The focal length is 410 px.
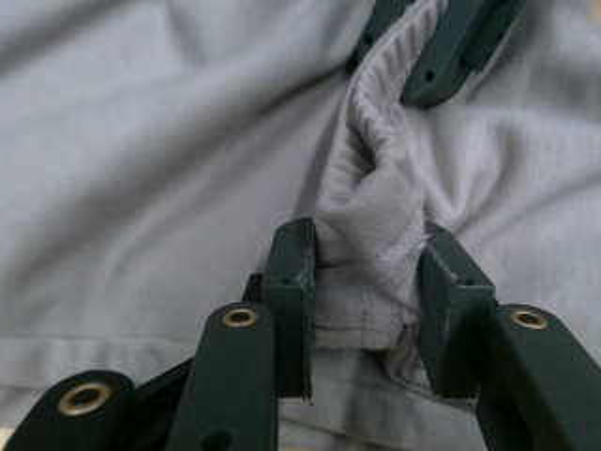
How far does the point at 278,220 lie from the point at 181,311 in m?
0.04

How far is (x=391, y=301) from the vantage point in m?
0.08

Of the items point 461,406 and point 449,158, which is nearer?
point 461,406

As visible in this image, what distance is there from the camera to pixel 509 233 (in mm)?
108

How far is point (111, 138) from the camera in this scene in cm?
13.3

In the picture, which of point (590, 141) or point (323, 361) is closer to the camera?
point (323, 361)

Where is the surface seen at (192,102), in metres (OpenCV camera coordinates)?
(-0.032, -0.037, 0.123)

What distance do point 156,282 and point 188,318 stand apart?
2.2 centimetres

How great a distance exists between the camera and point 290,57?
13.2 centimetres

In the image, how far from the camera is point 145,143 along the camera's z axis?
0.12 meters

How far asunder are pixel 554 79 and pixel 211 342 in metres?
0.15

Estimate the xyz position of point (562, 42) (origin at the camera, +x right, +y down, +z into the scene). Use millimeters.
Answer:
(97, -68, 144)

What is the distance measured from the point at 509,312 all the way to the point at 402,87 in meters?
0.07

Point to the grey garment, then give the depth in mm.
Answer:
(111, 170), 129 mm

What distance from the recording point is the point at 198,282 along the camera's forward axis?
12.1 centimetres

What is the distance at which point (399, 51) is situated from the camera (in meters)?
0.10

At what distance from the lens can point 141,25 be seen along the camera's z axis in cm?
15.9

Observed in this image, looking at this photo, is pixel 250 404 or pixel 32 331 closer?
pixel 250 404
